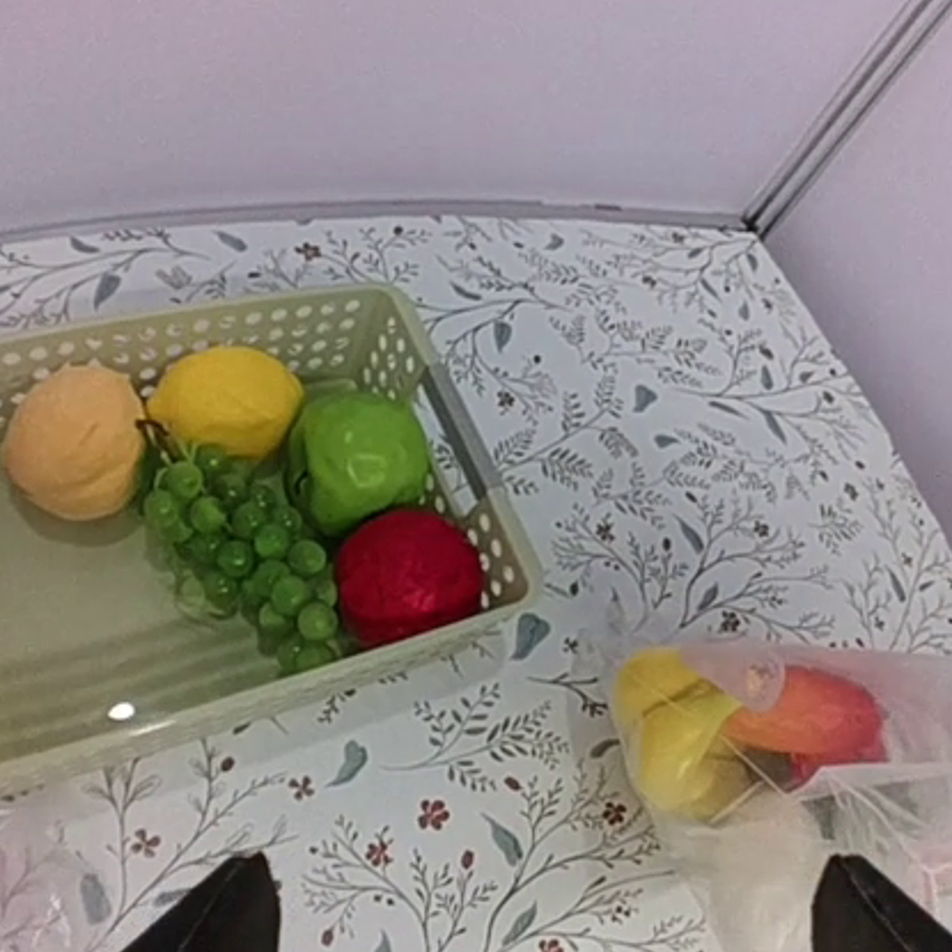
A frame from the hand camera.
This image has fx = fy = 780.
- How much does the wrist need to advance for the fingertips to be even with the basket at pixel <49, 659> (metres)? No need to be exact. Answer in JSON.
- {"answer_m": 0.20}
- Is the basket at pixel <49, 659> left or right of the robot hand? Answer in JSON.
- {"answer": "left"}
